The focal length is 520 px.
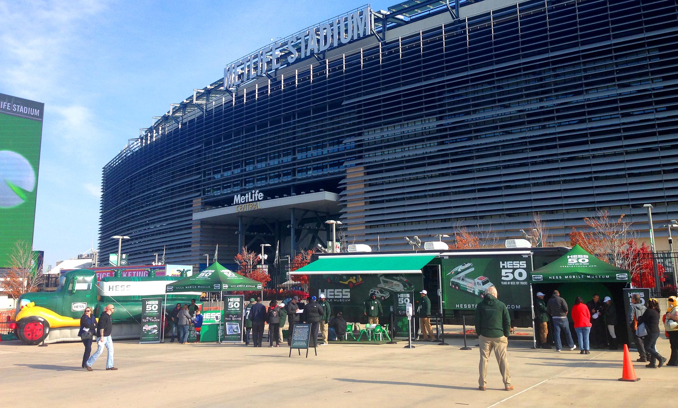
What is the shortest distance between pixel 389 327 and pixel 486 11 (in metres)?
30.0

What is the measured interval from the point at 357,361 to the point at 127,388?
19.3 ft

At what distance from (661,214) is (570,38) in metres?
13.4

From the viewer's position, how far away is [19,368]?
1338cm

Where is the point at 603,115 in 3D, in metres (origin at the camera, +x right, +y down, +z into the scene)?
(17.33, -5.80, 34.16)

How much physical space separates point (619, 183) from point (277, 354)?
26.7 metres

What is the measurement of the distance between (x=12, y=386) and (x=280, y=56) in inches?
1822

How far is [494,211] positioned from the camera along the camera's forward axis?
37.1 metres

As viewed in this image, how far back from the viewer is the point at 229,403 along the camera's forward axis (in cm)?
851

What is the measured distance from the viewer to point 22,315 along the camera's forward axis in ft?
64.7

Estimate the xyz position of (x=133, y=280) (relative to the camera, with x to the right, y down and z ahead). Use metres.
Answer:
(-9.46, 3.53, 24.00)

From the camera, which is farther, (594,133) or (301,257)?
(301,257)

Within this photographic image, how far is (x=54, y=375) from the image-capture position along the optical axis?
476 inches

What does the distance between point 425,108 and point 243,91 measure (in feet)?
78.8

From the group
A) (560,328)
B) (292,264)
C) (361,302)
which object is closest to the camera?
(560,328)

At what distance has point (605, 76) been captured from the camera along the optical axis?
1345 inches

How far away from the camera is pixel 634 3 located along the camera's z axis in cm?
3419

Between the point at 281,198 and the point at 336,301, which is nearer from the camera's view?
the point at 336,301

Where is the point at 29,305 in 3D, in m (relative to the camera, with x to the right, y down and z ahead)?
(-11.76, 3.85, 19.80)

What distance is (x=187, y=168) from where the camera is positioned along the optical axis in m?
61.4

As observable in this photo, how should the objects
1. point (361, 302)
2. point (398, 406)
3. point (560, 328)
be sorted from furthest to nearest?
1. point (361, 302)
2. point (560, 328)
3. point (398, 406)

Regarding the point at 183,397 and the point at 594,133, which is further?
the point at 594,133

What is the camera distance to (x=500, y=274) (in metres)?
17.8
